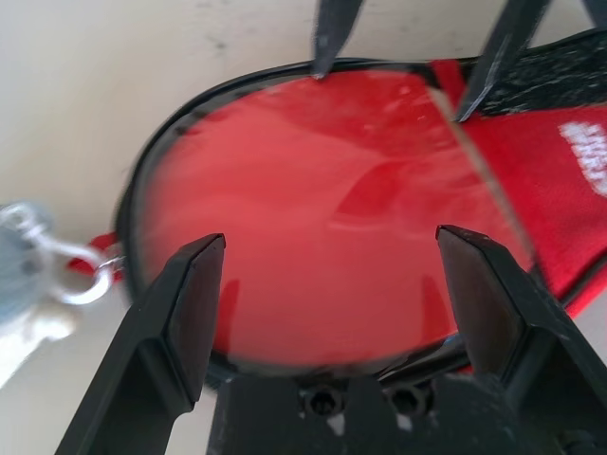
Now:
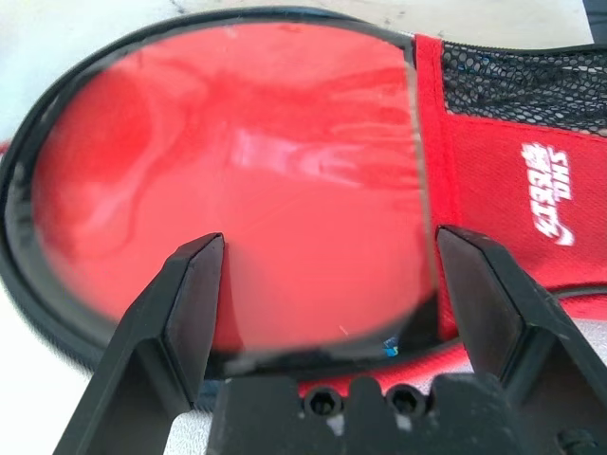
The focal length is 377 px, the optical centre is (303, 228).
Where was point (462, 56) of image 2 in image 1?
[481, 69]
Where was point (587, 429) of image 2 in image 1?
on the gripper
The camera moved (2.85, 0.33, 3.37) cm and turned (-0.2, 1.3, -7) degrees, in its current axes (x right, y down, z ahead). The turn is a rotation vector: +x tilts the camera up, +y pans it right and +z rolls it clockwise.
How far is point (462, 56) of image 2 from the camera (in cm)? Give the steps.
Match in image 1: (481, 69)
Lens distortion: small
Corrected for the turn = (481, 69) rotated by (0.2, -1.3, 7) degrees = (489, 91)
Parallax in y = 91 − 56 = 35 px
Pixels from centre = 91 − 228 = -137 px
Depth = (focal length × move down − pixels from centre × move ahead) ÷ parallax = (377 × 0.33 − (-137) × 3.37) ÷ 35 = (124.41 − (-461.69)) ÷ 35 = 586.1 ÷ 35 = 16.7 cm
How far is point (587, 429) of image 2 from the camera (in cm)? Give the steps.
Match in image 1: it moves with the camera, so can't triangulate
Estimated depth ≈ 6.3 cm
